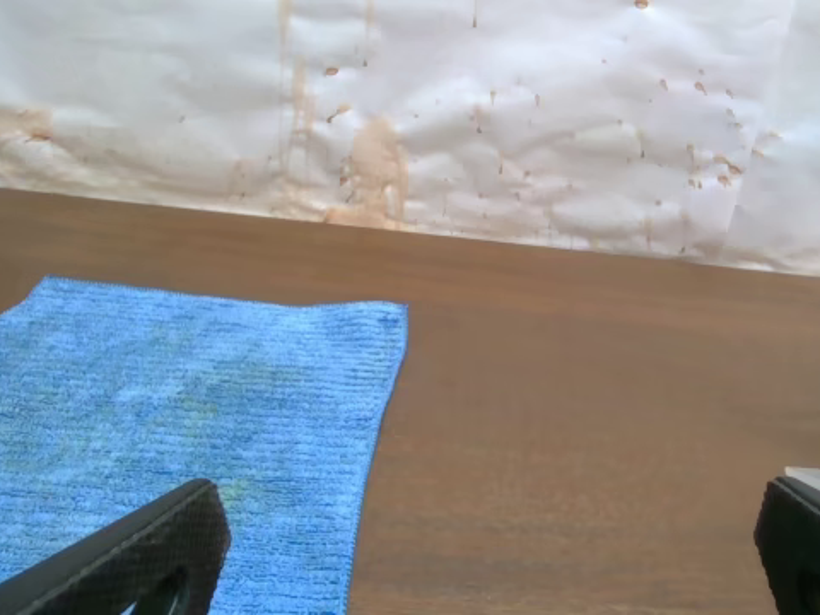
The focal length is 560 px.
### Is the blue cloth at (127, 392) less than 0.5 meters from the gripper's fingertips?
Yes

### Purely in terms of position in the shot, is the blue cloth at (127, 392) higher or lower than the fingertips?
Higher

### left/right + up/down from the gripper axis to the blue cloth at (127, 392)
Left 0.234 meters, then down 0.127 meters

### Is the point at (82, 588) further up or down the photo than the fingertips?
Down

